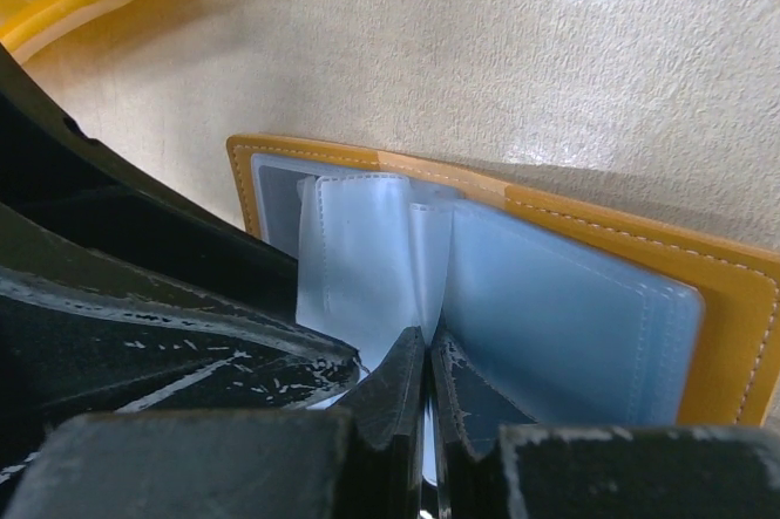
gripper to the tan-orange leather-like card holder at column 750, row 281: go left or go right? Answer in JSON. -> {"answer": "right"}
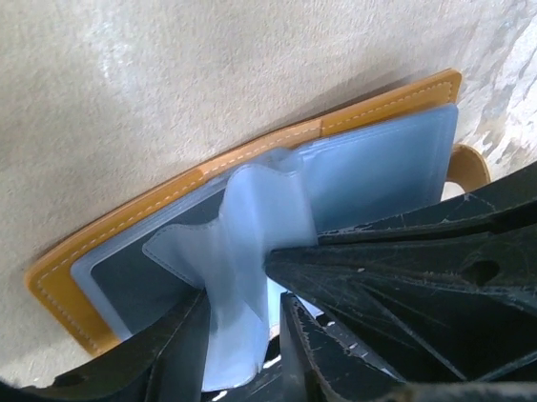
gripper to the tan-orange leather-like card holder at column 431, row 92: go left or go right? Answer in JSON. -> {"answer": "right"}
